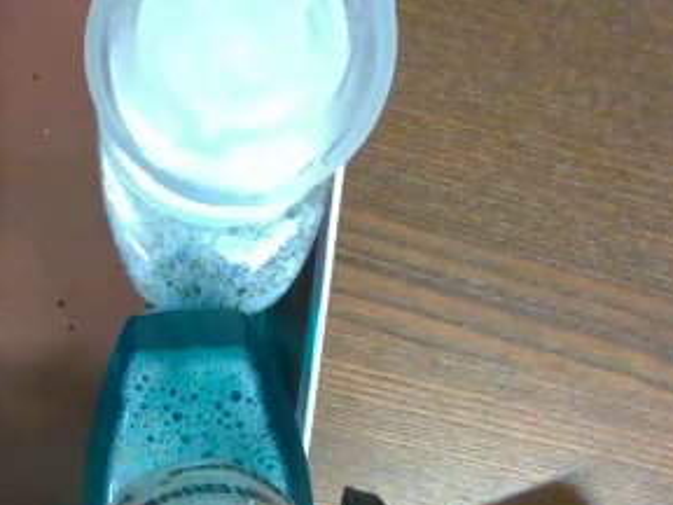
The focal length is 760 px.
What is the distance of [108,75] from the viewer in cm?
8.5

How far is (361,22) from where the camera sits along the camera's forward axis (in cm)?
9.1

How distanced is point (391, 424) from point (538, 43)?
13.5 cm

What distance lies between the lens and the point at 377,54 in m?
0.095

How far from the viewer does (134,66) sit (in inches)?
3.32

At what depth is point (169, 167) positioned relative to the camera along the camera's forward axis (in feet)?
0.295

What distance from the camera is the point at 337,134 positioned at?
0.095 meters

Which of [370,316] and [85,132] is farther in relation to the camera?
[370,316]

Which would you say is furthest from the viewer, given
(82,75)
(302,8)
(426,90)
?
(426,90)

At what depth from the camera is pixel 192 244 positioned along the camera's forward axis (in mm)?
139

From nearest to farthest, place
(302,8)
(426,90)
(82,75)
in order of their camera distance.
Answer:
(302,8) → (82,75) → (426,90)

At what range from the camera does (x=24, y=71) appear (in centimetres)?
23.3

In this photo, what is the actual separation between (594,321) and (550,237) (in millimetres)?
33

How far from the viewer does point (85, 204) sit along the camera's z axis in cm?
23.8

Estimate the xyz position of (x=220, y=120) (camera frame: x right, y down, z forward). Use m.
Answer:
(-0.014, -0.015, 0.087)

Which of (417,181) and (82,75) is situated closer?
(82,75)

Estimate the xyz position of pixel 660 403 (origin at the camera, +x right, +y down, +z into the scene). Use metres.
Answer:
(0.107, 0.051, 0.283)

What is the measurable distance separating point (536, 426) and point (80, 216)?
6.68 inches

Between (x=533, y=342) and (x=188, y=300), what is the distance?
15.9 cm

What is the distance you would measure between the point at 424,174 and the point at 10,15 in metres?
0.145

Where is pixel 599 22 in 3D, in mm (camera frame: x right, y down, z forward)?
(83, -75, 270)

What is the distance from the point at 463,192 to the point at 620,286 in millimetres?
62

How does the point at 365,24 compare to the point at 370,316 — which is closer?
the point at 365,24
